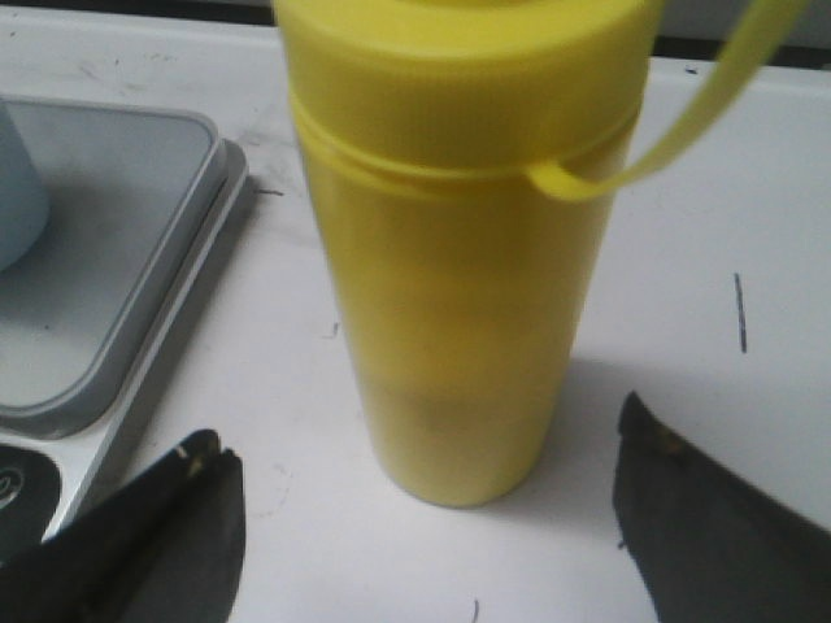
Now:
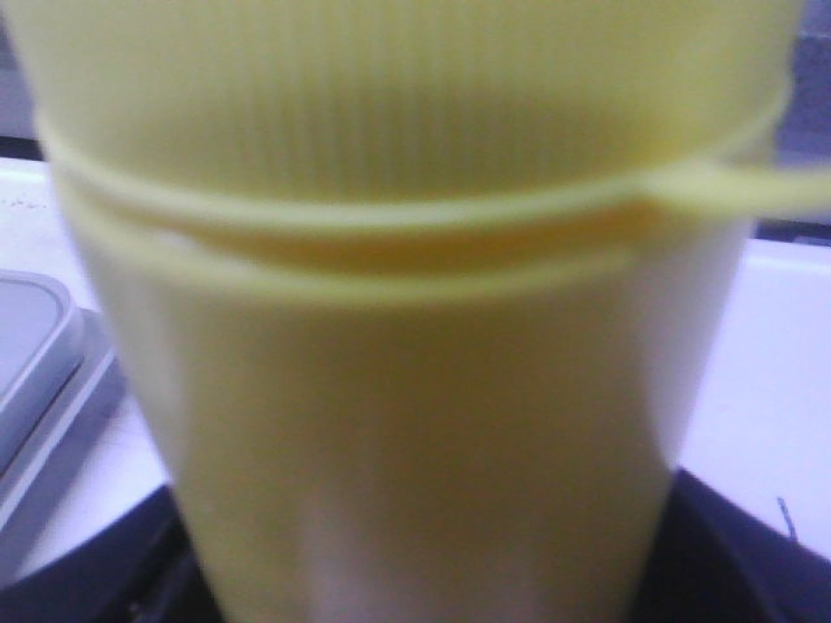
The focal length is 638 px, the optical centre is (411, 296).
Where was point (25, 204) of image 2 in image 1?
[161, 57]
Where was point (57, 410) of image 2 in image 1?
[217, 209]
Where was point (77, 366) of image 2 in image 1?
[225, 180]
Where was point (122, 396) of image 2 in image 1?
[255, 204]
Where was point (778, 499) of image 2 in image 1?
[734, 274]
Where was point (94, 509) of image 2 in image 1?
[246, 274]
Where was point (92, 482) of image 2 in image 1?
[243, 258]
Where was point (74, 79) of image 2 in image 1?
out of view
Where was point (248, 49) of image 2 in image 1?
out of view
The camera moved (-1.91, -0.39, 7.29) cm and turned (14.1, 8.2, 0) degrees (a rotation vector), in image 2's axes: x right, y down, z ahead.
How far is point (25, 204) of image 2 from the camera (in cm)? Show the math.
In image 1: (161, 57)
Lens distortion: small
With the camera's turn undone = (161, 57) rotated by (-14.1, -8.2, 0) degrees = (68, 214)
Disparity in x = 68 - 25 = 43 px
Pixels from centre = 68 - 411 = -343 px
Depth = (focal length * move right - pixels from centre * move ahead) / disparity = (638 * (-1.91) - (-343) * 7.29) / 43 = (-1218.58 - (-2500.47)) / 43 = 1281.89 / 43 = 29.8 cm
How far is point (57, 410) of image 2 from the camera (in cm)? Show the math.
In image 1: (217, 209)
Lens distortion: small
With the camera's turn undone = (217, 209) rotated by (-14.1, -8.2, 0) degrees = (112, 367)
Disparity in x = 112 - 57 = 55 px
Pixels from centre = 112 - 411 = -299 px
Depth = (focal length * move right - pixels from centre * move ahead) / disparity = (638 * (-1.91) - (-299) * 7.29) / 55 = (-1218.58 - (-2179.71)) / 55 = 961.13 / 55 = 17.5 cm
